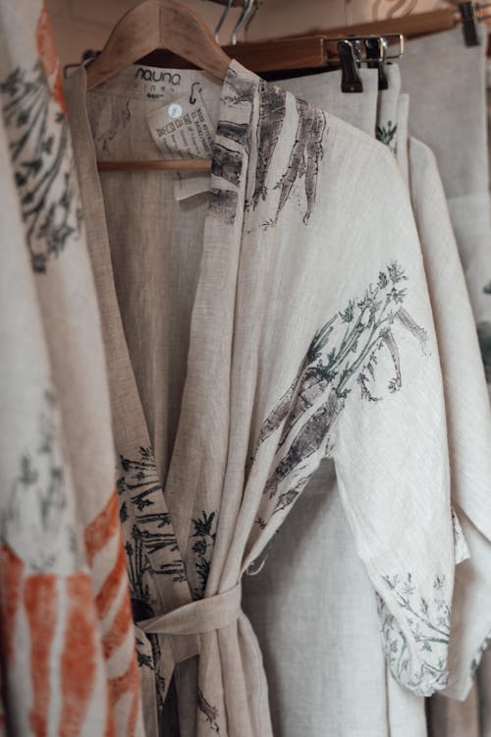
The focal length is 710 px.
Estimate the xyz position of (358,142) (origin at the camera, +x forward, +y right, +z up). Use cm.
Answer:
(61, 10, 20)

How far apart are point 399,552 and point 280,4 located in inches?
34.0

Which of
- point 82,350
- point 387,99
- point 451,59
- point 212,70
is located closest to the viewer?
point 82,350

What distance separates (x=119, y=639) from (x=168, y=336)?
32cm

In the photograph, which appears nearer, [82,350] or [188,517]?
[82,350]

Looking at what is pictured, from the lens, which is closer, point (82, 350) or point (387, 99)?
point (82, 350)

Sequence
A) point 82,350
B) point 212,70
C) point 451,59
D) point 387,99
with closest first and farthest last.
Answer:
point 82,350 → point 212,70 → point 387,99 → point 451,59

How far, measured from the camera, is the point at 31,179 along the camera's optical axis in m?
0.33

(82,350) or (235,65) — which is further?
(235,65)

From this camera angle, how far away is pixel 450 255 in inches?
26.1

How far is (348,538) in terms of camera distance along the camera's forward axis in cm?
70

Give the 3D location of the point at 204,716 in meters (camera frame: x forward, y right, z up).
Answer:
(0.58, -0.03, -0.28)

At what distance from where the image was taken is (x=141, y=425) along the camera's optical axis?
56 cm

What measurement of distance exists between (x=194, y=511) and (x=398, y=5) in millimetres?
810

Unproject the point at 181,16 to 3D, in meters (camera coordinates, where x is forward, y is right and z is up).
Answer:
(0.55, -0.05, 0.28)

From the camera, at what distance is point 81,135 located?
55 cm

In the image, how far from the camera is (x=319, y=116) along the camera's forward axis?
0.60m

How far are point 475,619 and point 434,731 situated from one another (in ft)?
0.61

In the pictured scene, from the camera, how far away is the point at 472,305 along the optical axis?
30.7 inches

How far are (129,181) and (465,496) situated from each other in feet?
1.38

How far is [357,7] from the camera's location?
1048mm

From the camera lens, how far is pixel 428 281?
0.67 meters

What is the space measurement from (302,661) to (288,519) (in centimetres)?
14
